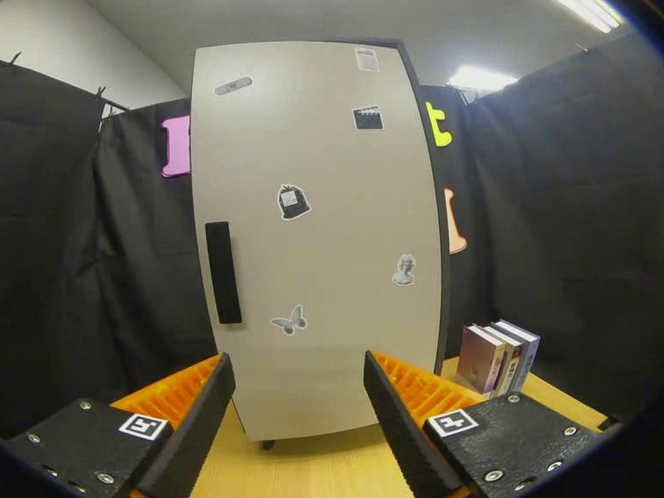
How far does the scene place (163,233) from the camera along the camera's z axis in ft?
3.10

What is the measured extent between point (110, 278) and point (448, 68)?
359.8 centimetres

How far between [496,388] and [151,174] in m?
1.46

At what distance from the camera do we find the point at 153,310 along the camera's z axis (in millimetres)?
892

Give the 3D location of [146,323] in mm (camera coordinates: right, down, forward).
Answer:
(-689, 337, 878)

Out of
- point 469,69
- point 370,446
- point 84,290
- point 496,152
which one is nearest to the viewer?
point 370,446

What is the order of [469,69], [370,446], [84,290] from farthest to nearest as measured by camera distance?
[469,69] → [84,290] → [370,446]

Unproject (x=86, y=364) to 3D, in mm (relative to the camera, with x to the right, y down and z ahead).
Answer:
(-861, 503, 652)

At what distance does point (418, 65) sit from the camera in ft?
7.74

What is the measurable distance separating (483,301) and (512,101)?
3.475ft

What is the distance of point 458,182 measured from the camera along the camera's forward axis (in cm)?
117.8

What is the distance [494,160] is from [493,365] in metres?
1.02

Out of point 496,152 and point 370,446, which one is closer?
point 370,446

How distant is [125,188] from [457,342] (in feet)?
5.37

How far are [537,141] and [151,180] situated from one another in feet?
5.29

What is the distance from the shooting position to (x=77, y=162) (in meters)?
0.79

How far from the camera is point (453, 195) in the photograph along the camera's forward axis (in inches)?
46.01

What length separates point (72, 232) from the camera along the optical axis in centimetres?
74.4

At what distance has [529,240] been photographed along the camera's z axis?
3.236ft

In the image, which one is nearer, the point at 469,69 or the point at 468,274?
the point at 468,274

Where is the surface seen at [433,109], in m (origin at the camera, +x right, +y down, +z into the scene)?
(0.514, -0.765, 1.177)

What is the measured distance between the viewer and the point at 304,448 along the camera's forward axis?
1.702ft

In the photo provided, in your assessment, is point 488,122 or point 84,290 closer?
point 84,290
